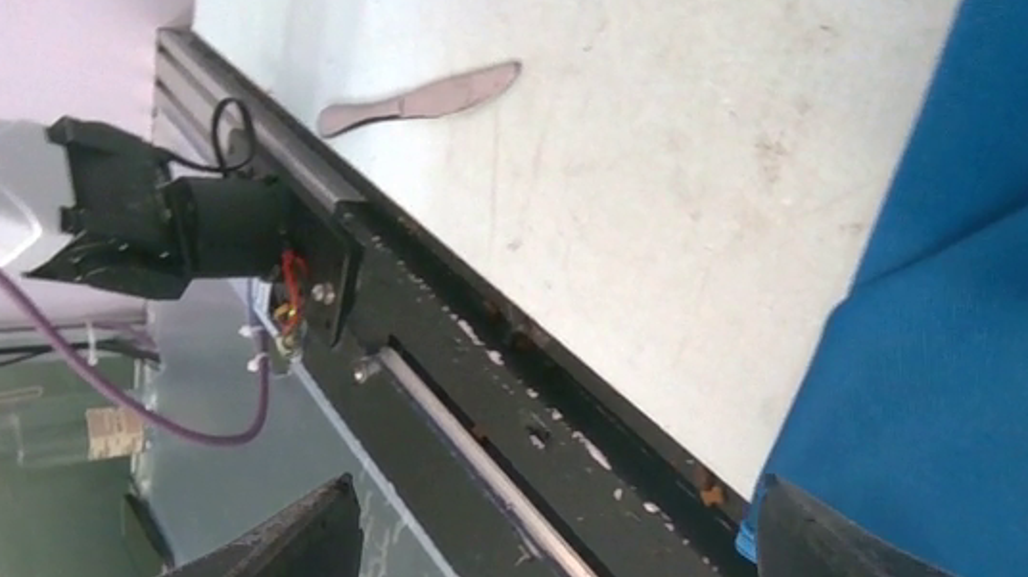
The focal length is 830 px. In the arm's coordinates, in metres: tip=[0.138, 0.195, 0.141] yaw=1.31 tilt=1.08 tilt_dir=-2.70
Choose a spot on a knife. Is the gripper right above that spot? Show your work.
Knife: at (459, 91)
Going straight down, the gripper lands at: (882, 421)
Offset right in the image: about -0.230 m
Offset up in the image: about 0.123 m
Image right, in the arm's axes = (cos(yaw), sin(yaw)) = (cos(1.31), sin(1.31)) = (0.258, 0.966)
Image up, in the arm's axes = (-sin(yaw), cos(yaw)) = (-0.966, 0.258)
Move = offset right * image right + offset up * image up = -0.230 * (0.258, 0.966) + 0.123 * (-0.966, 0.258) = (-0.178, -0.190) m
New position = tip + move = (0.138, 0.195) + (-0.178, -0.190) = (-0.040, 0.005) m
Length of the move = sqrt((-0.178)^2 + (-0.190)^2) = 0.260 m
Lined up (within 0.02 m)? 0.260 >= 0.02, so no
